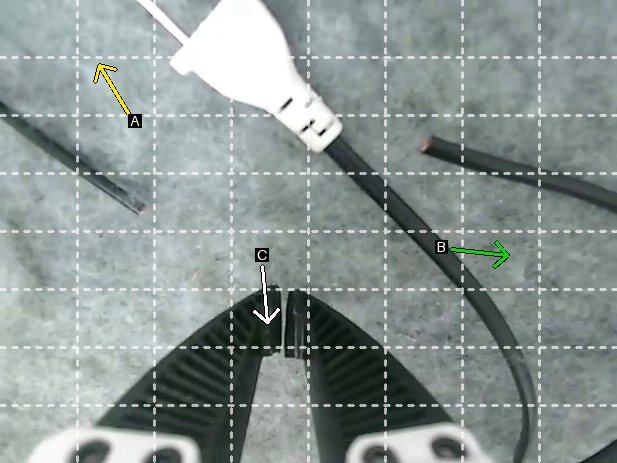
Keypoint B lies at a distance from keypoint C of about 67 millimeters.
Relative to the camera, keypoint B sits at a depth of 120 millimeters.
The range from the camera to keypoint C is 108 millimeters.
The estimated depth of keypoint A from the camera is 104 millimeters.
